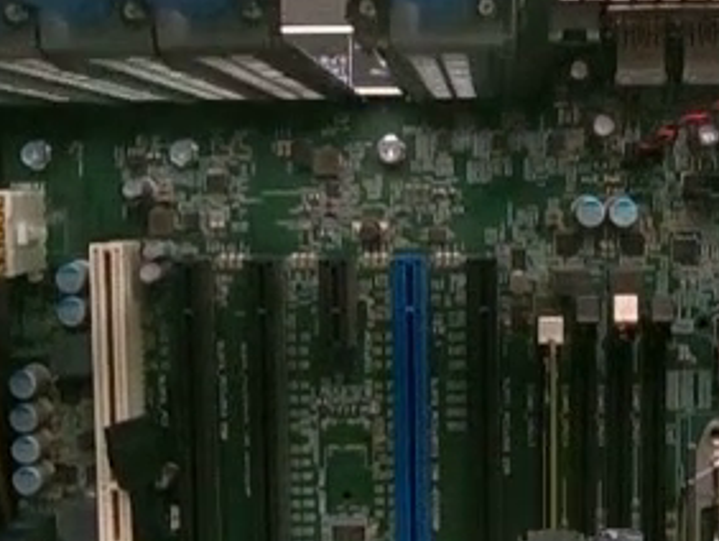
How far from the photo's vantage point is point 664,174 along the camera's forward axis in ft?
0.912

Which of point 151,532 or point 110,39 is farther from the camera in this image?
point 151,532

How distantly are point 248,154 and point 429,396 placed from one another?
87 millimetres

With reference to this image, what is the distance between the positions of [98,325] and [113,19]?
124mm

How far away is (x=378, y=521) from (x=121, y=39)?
16.7 centimetres

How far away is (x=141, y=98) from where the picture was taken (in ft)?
0.905

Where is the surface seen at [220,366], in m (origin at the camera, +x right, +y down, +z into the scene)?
(-0.039, 0.028, 0.300)

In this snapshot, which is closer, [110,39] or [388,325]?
[110,39]

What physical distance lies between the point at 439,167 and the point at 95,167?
3.87 inches

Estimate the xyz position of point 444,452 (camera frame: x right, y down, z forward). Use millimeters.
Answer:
(25, 53, 293)

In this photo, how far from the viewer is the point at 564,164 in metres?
0.282

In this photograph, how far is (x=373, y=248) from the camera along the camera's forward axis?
291 mm

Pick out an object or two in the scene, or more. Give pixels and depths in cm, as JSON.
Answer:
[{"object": "motherboard", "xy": [467, 266], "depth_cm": 27.9}]

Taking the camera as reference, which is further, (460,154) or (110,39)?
(460,154)

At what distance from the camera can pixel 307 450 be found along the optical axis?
0.298 metres

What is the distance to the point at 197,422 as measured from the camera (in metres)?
0.295

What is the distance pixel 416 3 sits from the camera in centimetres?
16.8

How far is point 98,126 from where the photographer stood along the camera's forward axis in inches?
11.79
